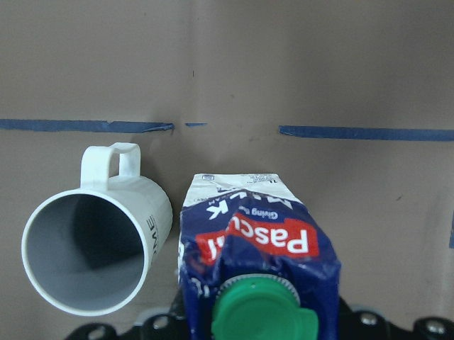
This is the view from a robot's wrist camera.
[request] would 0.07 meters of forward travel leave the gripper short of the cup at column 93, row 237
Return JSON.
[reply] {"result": true}
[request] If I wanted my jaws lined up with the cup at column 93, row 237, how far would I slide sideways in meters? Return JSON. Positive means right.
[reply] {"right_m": -0.128}
